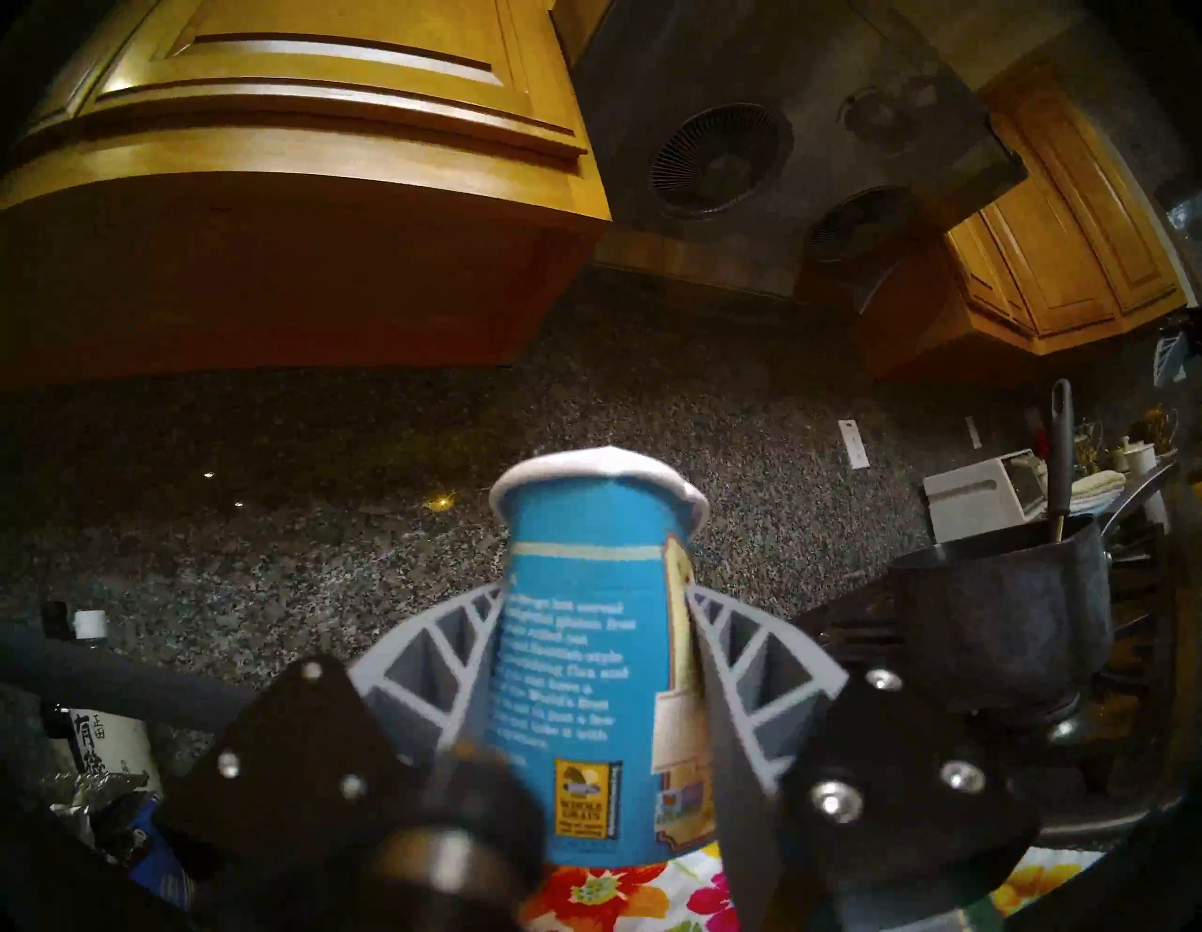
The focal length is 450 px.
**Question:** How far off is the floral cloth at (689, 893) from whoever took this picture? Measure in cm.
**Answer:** 19.3 centimetres.

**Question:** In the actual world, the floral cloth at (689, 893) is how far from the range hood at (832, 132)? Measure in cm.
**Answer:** 83.1 centimetres.

